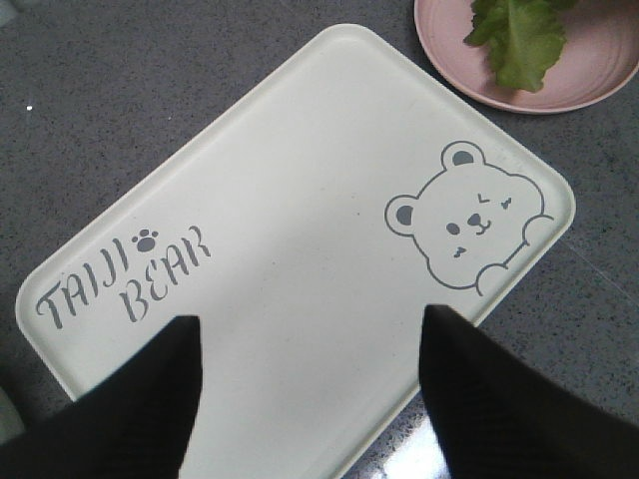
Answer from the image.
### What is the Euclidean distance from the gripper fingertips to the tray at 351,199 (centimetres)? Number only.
28.7

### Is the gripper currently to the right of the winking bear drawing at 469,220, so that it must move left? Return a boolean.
False

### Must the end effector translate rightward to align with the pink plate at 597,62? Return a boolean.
True

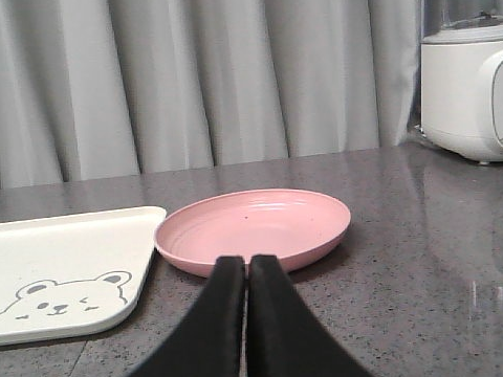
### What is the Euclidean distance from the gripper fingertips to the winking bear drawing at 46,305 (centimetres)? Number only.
38.6

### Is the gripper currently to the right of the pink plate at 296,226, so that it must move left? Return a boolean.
False

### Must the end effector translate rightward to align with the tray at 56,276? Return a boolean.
False

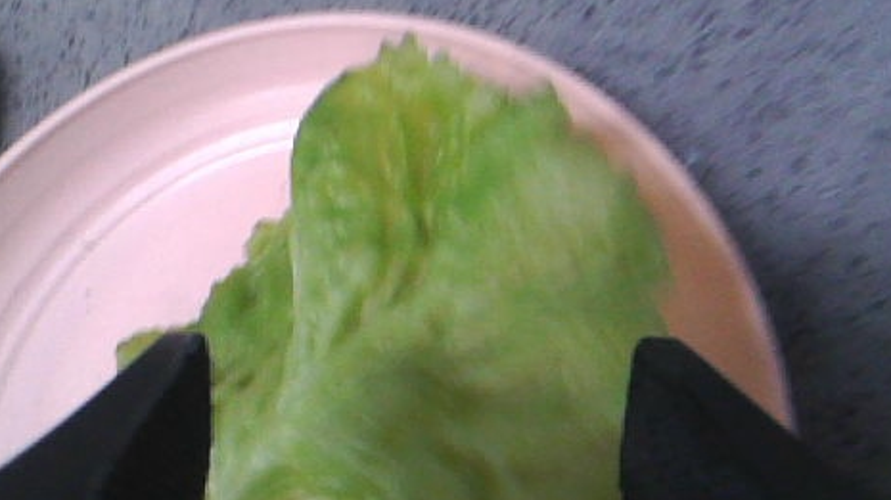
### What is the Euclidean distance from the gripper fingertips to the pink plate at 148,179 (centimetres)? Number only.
14.1

